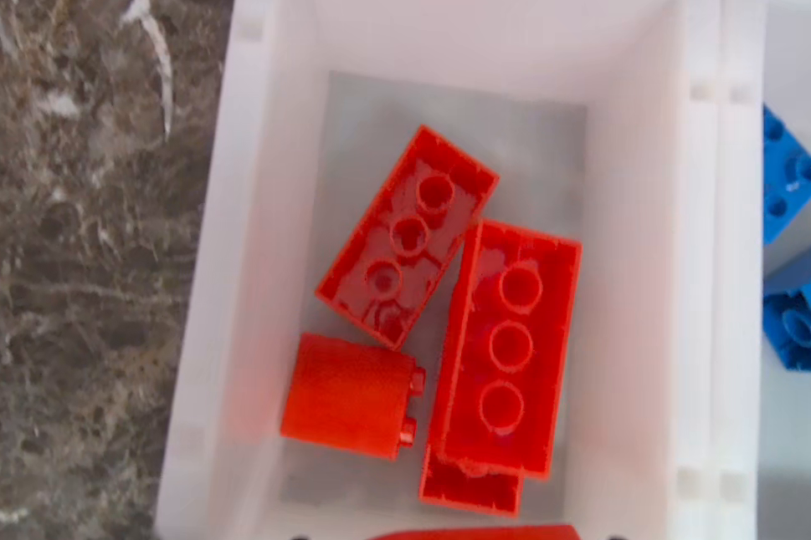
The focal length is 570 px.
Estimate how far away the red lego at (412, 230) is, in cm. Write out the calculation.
Physical span ~ 6.4 cm
Edge pixels: (355, 322), (462, 151)
Apparent span = sqrt((462 - 355)**2 + (322 - 151)**2) = 202 px
Distance = focal length * physical span / apparent span = 570 * 6.4 / 202 = 18.1 cm
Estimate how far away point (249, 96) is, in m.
0.132
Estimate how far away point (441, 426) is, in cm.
15.9
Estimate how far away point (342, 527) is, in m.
0.188
